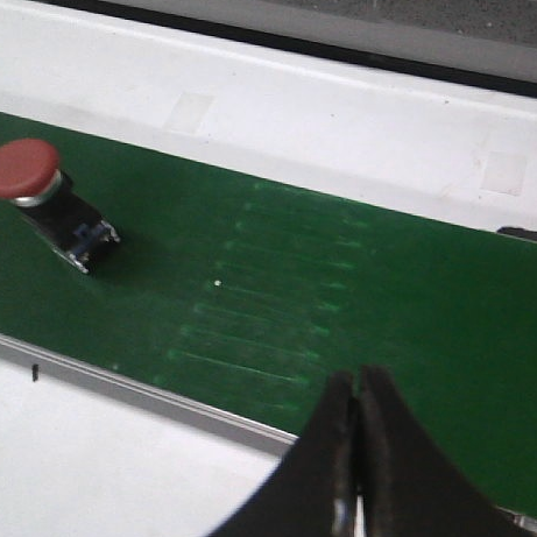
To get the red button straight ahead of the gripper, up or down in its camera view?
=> Up.
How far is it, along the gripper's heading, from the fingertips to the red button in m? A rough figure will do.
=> 0.18 m.
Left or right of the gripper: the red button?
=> Left.
